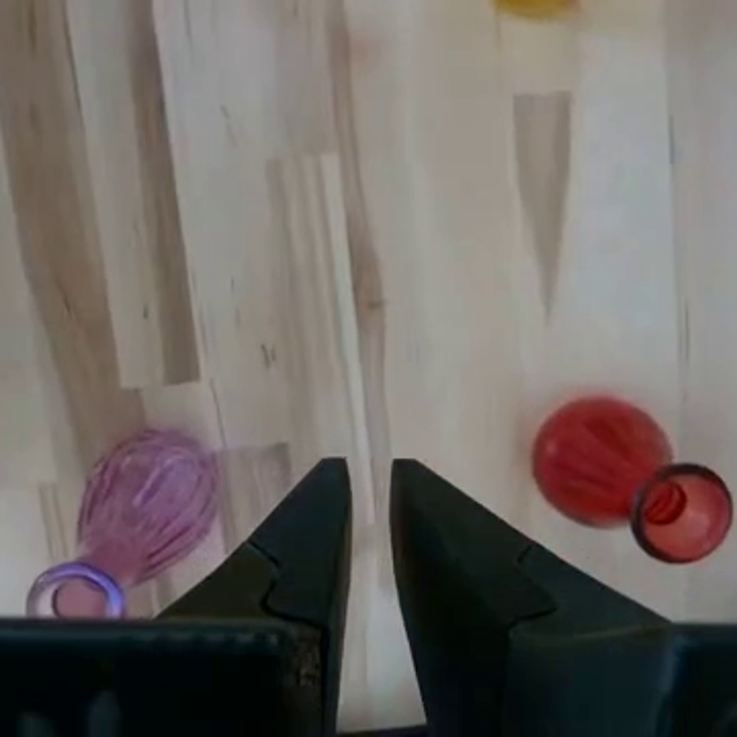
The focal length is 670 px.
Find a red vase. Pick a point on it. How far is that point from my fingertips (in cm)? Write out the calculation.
Where the fingertips would meet: at (376, 490), depth ≈ 11.0 cm
Red vase: at (609, 478), depth ≈ 33.3 cm
Ahead = object depth - fingertip depth = 33.3 - 11.0 = 22.3 cm
Right of the fingertips ≈ 13.8 cm
Down from the fingertips ≈ 3.3 cm
Total distance = √(ahead² + right² + down²) = √(22.3² + 13.8² + 3.3²) = 26.4 cm
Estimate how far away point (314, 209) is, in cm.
35.6
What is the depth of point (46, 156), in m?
0.351
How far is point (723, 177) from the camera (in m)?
0.356
